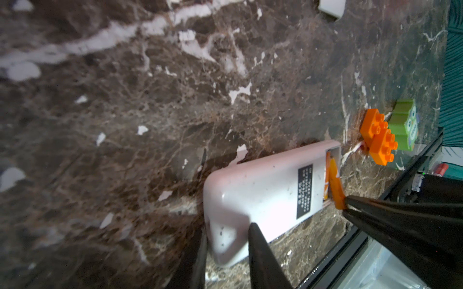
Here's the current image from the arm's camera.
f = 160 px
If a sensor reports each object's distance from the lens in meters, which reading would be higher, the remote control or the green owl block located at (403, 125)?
The green owl block.
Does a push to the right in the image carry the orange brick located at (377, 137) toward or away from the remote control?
Away from.
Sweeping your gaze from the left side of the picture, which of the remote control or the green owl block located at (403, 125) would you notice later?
The green owl block.
